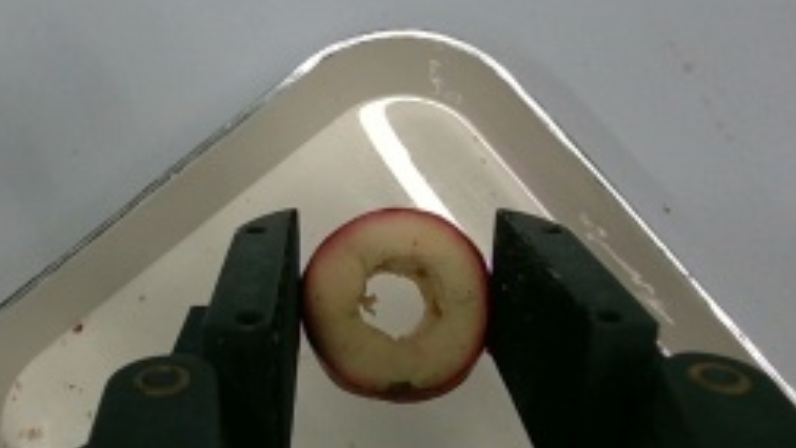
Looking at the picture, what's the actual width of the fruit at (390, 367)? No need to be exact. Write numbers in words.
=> Two centimetres
